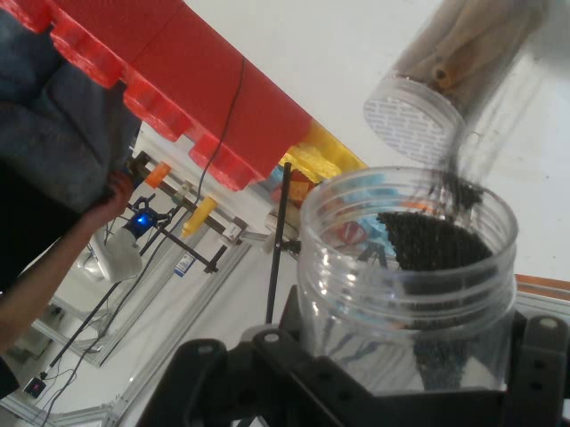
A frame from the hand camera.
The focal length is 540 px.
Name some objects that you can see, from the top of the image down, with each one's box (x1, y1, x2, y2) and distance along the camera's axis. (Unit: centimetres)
1. yellow plastic block: [280, 120, 367, 183]; 100.8 cm
2. yellow plastic block: [182, 197, 217, 237]; 208.7 cm

